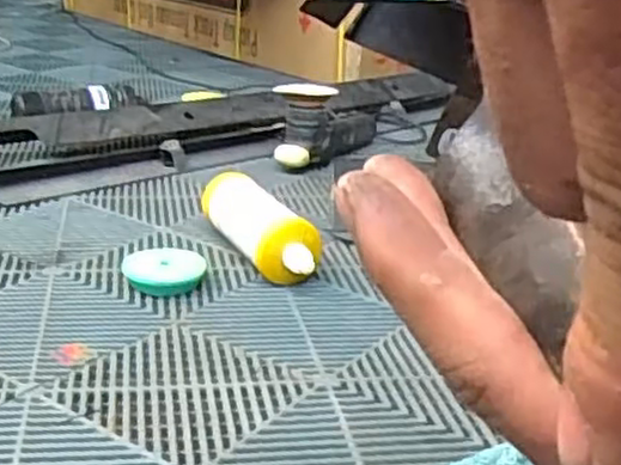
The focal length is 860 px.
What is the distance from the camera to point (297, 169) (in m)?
1.439

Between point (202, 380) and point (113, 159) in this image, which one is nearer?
point (202, 380)

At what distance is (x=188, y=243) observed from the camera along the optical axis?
3.704 feet

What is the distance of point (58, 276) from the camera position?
1.014 m

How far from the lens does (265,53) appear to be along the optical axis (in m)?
2.251

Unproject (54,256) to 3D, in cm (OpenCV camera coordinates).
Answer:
(-32.0, 3.0, 106.5)

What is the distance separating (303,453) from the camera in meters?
0.725

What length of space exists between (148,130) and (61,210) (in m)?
0.353

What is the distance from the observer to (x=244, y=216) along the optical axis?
1.085 meters

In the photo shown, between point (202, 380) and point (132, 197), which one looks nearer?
point (202, 380)

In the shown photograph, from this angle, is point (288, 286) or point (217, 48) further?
point (217, 48)

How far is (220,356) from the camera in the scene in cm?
86.8

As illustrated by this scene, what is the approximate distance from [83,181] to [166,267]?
0.388m

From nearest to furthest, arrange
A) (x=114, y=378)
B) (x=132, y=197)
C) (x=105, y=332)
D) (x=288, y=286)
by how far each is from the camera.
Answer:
(x=114, y=378)
(x=105, y=332)
(x=288, y=286)
(x=132, y=197)

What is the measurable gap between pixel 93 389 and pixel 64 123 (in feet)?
2.517

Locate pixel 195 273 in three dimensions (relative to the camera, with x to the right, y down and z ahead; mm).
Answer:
(-134, 47, 1002)

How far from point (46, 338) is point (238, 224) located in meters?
0.306

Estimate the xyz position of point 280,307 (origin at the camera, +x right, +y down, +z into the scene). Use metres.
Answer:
(-0.034, 0.086, 0.982)

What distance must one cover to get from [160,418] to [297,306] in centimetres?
26.4

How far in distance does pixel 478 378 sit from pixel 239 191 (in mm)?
976

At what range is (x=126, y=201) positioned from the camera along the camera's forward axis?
1.264 metres

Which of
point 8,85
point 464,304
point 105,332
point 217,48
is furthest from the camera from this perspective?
point 217,48

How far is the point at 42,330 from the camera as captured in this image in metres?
0.885
